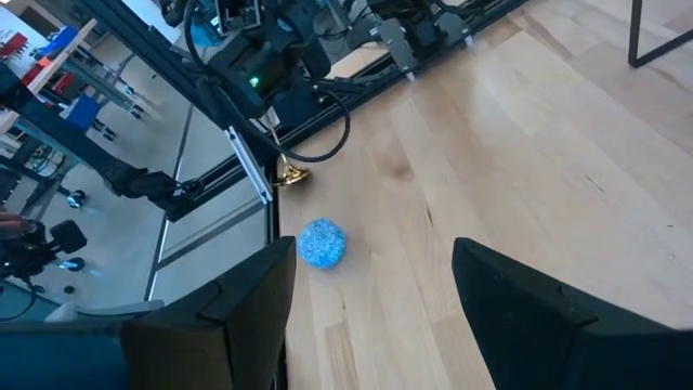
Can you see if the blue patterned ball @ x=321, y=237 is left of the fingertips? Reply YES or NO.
YES
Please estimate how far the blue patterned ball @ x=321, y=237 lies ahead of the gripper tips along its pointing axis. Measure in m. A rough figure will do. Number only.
0.31
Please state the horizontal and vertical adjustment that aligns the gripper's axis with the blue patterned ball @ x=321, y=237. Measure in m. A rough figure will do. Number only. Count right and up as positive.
-0.04, -0.16
